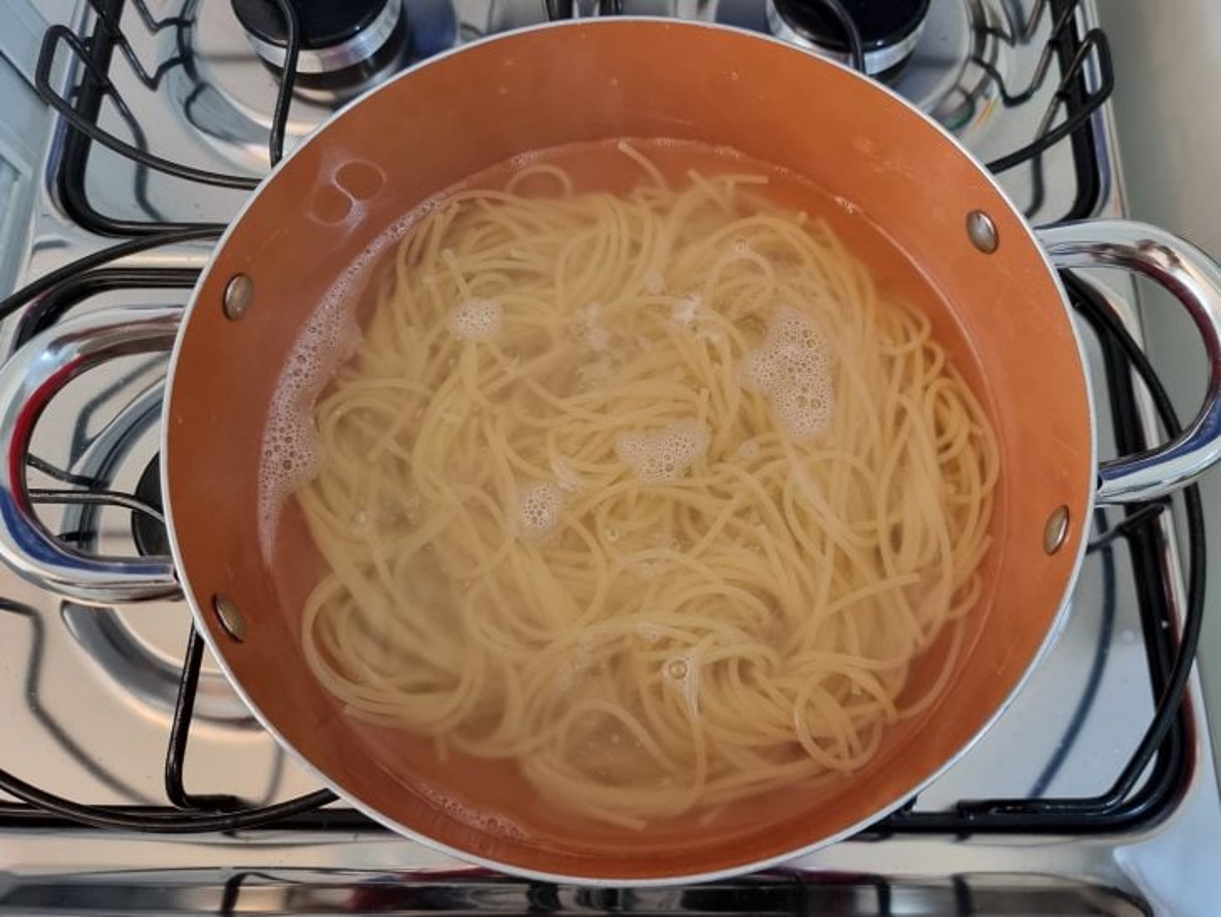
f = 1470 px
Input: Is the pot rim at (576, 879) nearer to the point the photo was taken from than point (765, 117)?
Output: yes
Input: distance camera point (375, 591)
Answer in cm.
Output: 45.8 centimeters, roughly.
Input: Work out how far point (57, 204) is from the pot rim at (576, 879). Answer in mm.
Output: My estimate is 288 millimeters.
